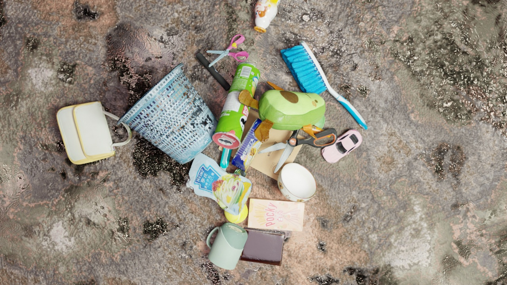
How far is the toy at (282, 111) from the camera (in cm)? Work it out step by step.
Opposite edges: (239, 101), (325, 102)
True span ~ 21.8 cm
Span in pixels = sqrt((325 - 239)**2 + (102 - 101)**2) = 86 px
Focal length ~ 360 px
Distance from the camera = focal length * true span / span in pixels = 360 * 21.8 / 86 = 91.3 cm
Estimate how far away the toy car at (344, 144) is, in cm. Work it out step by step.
Opposite edges: (324, 159), (360, 133)
True span ~ 12.5 cm
Span in pixels = sqrt((360 - 324)**2 + (159 - 133)**2) = 44 px
Distance from the camera = focal length * true span / span in pixels = 360 * 12.5 / 44 = 102.3 cm
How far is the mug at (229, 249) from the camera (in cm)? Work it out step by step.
Opposite edges: (233, 223), (216, 265)
True span ~ 12.8 cm
Span in pixels = sqrt((233 - 216)**2 + (265 - 223)**2) = 45 px
Distance from the camera = focal length * true span / span in pixels = 360 * 12.8 / 45 = 102.4 cm
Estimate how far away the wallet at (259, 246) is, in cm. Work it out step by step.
Opposite edges: (245, 243), (283, 249)
True span ~ 11.0 cm
Span in pixels = sqrt((283 - 245)**2 + (249 - 243)**2) = 38 px
Distance from the camera = focal length * true span / span in pixels = 360 * 11.0 / 38 = 104.2 cm
